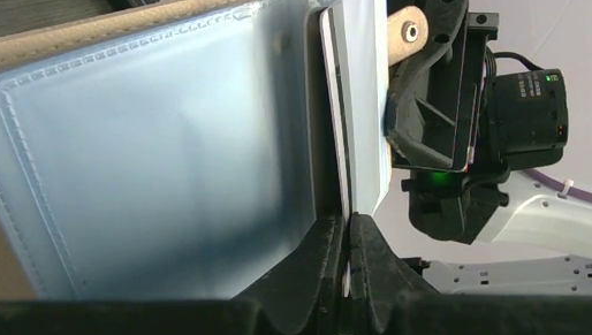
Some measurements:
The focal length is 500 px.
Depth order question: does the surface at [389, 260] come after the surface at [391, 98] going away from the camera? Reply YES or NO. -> NO
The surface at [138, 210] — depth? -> 10.3 cm
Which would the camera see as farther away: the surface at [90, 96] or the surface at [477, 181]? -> the surface at [477, 181]
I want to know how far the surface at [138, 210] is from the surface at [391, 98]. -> 12.2 cm
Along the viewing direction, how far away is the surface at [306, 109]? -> 13.2 cm
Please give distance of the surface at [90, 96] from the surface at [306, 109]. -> 5.6 cm
